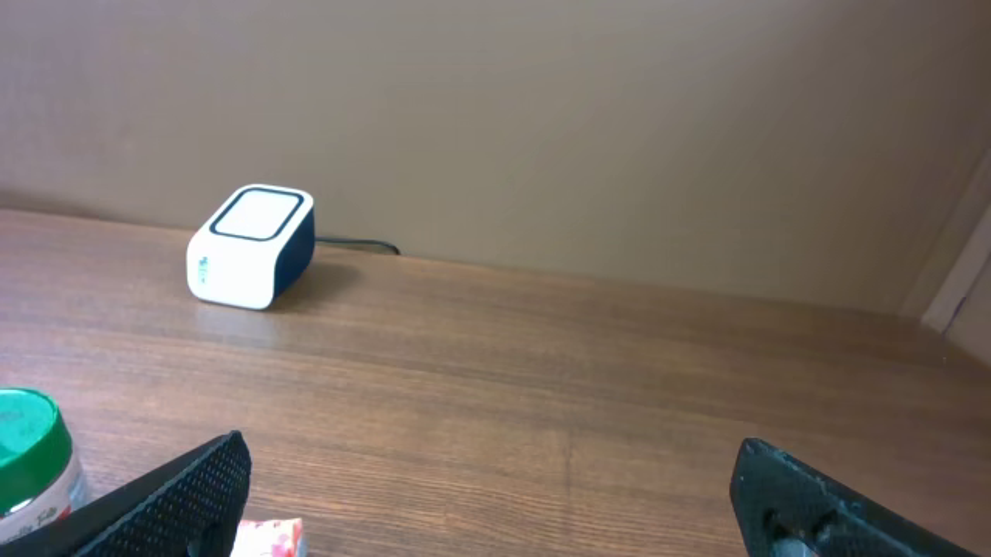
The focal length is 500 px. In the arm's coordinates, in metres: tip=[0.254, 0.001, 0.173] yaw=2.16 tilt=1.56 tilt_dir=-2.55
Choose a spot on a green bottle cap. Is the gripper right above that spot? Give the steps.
Green bottle cap: at (36, 441)
Going straight down, the gripper lands: below the picture
Gap right in the picture ≈ -0.183 m
Gap up in the picture ≈ 0.089 m
Picture right, in the arm's axes = (cos(yaw), sin(yaw)) = (cos(2.16), sin(2.16)) = (-0.556, 0.831)
Picture up, in the arm's axes = (-sin(yaw), cos(yaw)) = (-0.831, -0.556)
Move = gap right × picture right + gap up × picture up = -0.183 × (-0.556, 0.831) + 0.089 × (-0.831, -0.556) = (0.028, -0.202) m
Target = tip + move = (0.254, 0.001) + (0.028, -0.202) = (0.282, -0.201) m
Distance to move = √(0.028² + (-0.202)²) = 0.204 m
Lined up (within 0.02 m)? 0.204 ≥ 0.02, so no
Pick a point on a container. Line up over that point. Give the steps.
Container: at (42, 480)
Going straight down, the gripper lands: below the picture
Gap right in the picture ≈ -0.181 m
Gap up in the picture ≈ 0.084 m
Picture right, in the arm's axes = (cos(yaw), sin(yaw)) = (cos(2.16), sin(2.16)) = (-0.556, 0.831)
Picture up, in the arm's axes = (-sin(yaw), cos(yaw)) = (-0.831, -0.556)
Move = gap right × picture right + gap up × picture up = -0.181 × (-0.556, 0.831) + 0.084 × (-0.831, -0.556) = (0.031, -0.197) m
Target = tip + move = (0.254, 0.001) + (0.031, -0.197) = (0.285, -0.196) m
Distance to move = √(0.031² + (-0.197)²) = 0.199 m
Lined up before the move (within 0.02 m)? 0.199 ≥ 0.02, so no
